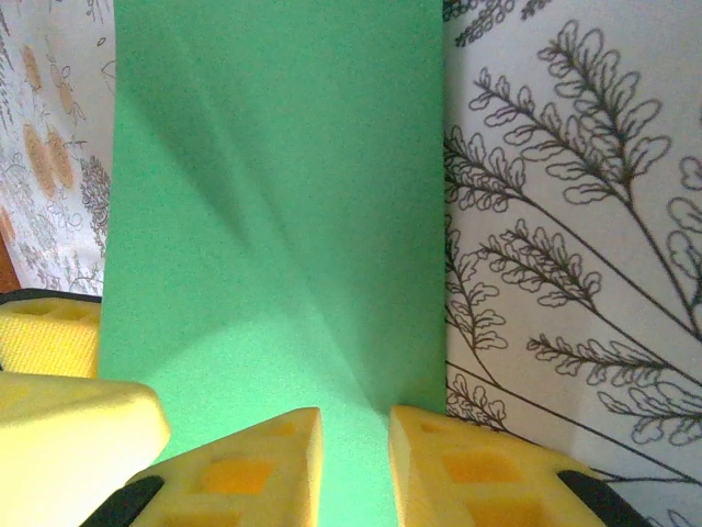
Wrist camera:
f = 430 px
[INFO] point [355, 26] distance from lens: 68 mm
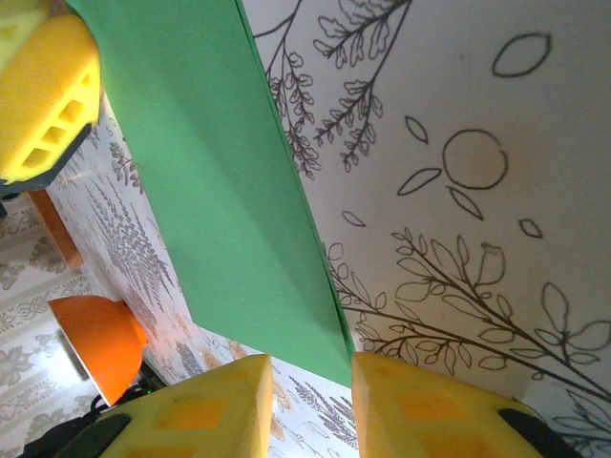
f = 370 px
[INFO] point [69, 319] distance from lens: 325 mm
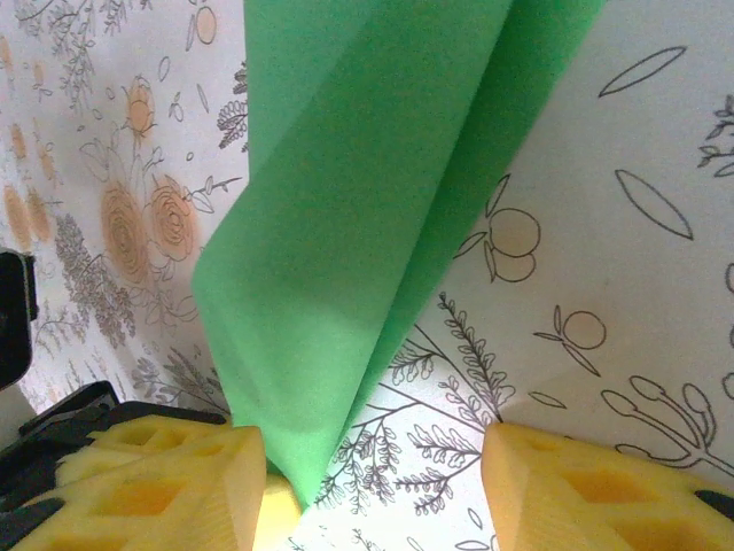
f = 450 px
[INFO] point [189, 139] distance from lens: 136 mm
